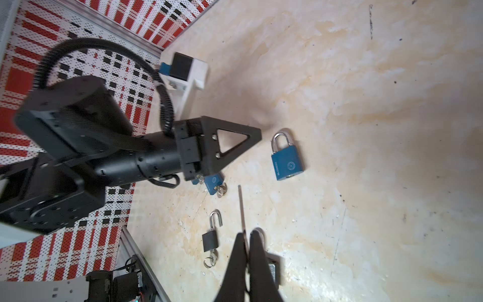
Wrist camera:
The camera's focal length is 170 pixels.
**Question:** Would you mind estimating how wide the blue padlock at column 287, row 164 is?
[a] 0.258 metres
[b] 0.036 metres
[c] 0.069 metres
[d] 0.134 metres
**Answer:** b

